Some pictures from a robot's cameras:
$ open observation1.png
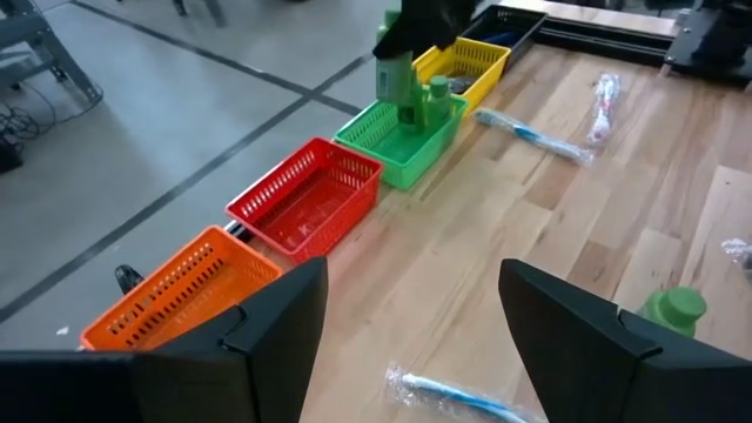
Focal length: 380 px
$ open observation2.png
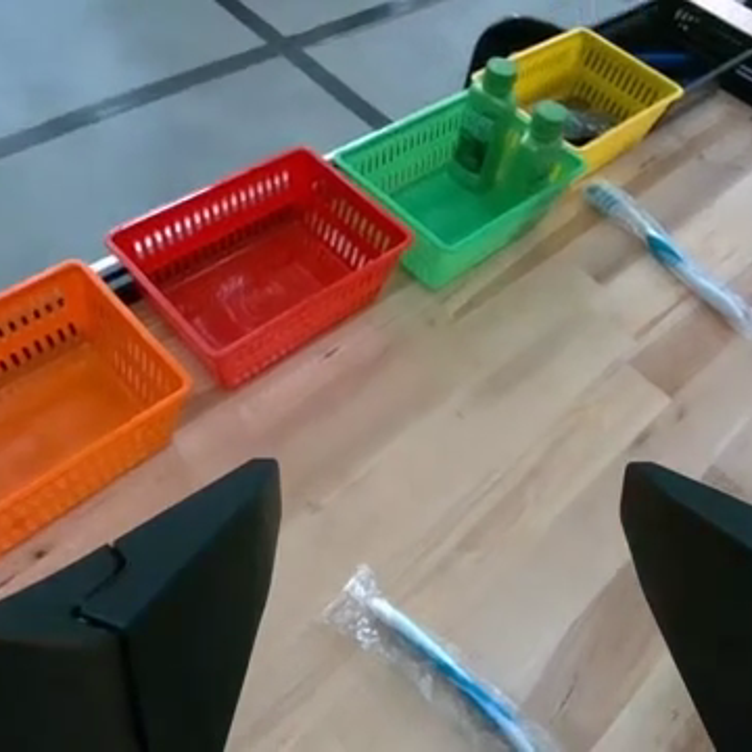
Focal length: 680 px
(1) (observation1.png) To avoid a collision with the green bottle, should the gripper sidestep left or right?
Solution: left
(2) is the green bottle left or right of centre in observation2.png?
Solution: right
